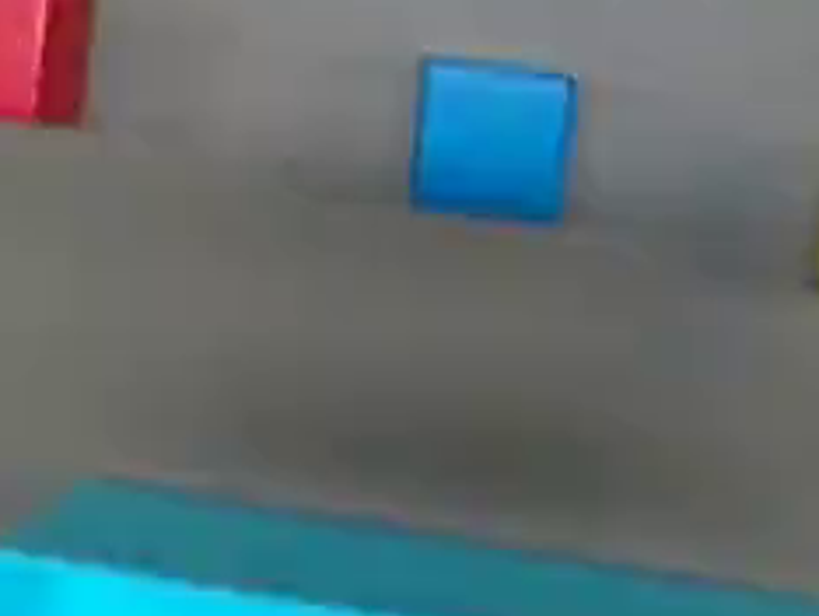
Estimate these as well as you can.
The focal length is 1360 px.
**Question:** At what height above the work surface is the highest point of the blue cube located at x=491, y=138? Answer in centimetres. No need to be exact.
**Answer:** 5 cm

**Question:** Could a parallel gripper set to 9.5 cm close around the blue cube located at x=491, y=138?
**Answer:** yes

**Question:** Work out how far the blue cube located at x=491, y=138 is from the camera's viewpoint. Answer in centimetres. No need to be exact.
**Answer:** 44 cm

